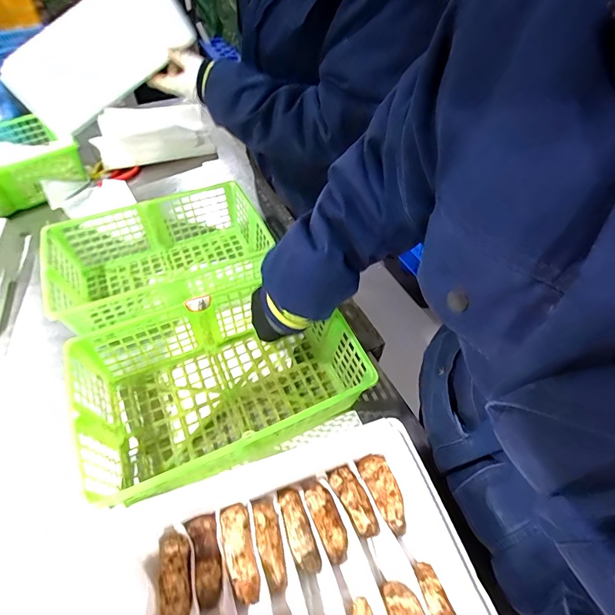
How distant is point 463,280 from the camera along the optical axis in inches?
8.20

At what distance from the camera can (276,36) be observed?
0.54 meters

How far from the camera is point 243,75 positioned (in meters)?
0.57

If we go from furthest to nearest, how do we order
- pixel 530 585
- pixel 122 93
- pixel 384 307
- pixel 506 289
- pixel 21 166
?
pixel 384 307 > pixel 122 93 > pixel 21 166 > pixel 530 585 > pixel 506 289

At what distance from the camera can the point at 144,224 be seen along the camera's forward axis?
671 millimetres

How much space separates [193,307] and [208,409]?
14.5 centimetres

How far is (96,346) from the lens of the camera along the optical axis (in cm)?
48.1

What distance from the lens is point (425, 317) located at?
1464 mm

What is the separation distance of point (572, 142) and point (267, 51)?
0.55 meters

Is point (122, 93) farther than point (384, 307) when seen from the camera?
No

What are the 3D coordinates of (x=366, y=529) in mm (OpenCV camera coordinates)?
(58, 219, 363)

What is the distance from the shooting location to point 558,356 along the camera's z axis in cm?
14.8

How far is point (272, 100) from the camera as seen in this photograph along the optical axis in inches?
22.24

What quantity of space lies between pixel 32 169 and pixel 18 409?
1.593ft

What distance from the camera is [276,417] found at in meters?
0.52

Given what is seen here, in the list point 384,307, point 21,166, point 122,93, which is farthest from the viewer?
point 384,307

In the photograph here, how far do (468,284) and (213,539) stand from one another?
332 millimetres

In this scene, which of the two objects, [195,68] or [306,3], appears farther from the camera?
[195,68]

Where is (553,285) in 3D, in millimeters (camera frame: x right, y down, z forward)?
(120, -11, 179)

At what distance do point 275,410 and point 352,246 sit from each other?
10.51 inches

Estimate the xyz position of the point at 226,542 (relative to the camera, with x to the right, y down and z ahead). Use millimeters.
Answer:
(-78, 227, 356)

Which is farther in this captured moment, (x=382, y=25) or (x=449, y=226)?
(x=382, y=25)

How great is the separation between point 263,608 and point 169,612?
0.263ft
